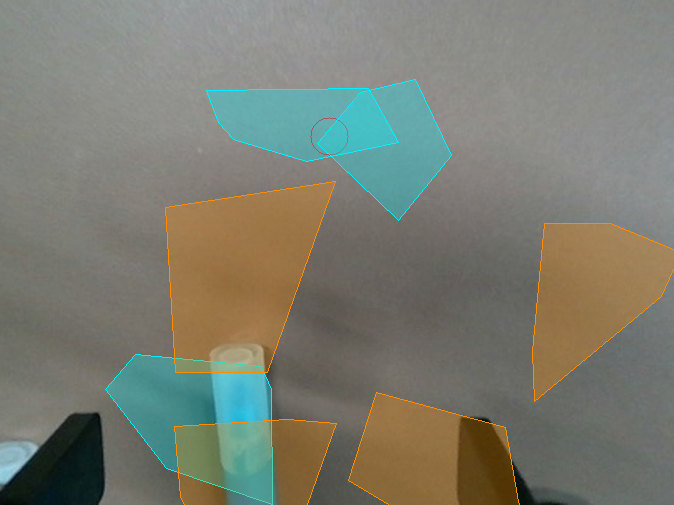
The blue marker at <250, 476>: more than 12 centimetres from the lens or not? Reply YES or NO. YES
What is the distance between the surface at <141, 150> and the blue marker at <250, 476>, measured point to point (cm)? approximately 9.9 centimetres
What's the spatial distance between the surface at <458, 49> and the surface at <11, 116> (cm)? approximately 12.3 centimetres
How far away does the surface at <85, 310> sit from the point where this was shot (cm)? approximately 17.7 centimetres
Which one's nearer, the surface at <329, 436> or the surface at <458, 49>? the surface at <458, 49>
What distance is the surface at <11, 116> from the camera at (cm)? approximately 16.2 centimetres
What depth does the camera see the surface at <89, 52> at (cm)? approximately 15.7 centimetres
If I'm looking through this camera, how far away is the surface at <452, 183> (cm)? approximately 16.6 centimetres
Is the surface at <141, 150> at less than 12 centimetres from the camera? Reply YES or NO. NO
